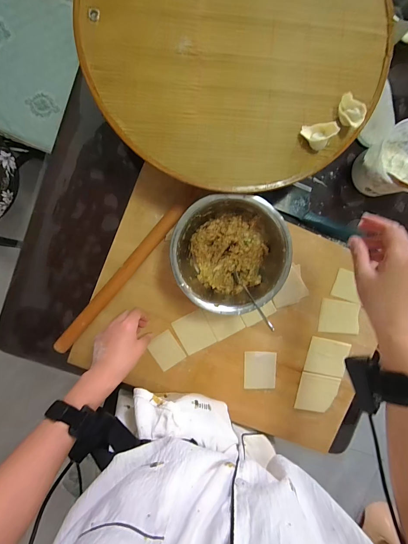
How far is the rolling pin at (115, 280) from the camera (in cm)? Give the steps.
Edges: (182, 205), (57, 351)
Real size ≈ 36.1 cm
Apparent size = sqrt((182 - 57)^2 + (351 - 205)^2) = 192 px
Focal length ≈ 270 px
Distance from the camera = focal length * real size / apparent size = 270 * 36.1 / 192 = 50.8 cm
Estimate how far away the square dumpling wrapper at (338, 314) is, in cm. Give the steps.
Edges: (319, 316), (358, 316)
Real size ≈ 8.0 cm
Apparent size = 358 - 319 = 39 px
Distance from the camera = focal length * real size / apparent size = 270 * 8.0 / 39 = 55.4 cm
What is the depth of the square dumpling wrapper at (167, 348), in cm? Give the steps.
Edges: (156, 336), (175, 365)
Real size ≈ 6.8 cm
Apparent size = sqrt((175 - 156)^2 + (365 - 336)^2) = 35 px
Distance from the camera = focal length * real size / apparent size = 270 * 6.8 / 35 = 52.5 cm
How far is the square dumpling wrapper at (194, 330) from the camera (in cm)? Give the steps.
Edges: (185, 315), (202, 349)
Real size ≈ 7.5 cm
Apparent size = sqrt((202 - 185)^2 + (349 - 315)^2) = 38 px
Distance from the camera = focal length * real size / apparent size = 270 * 7.5 / 38 = 53.3 cm
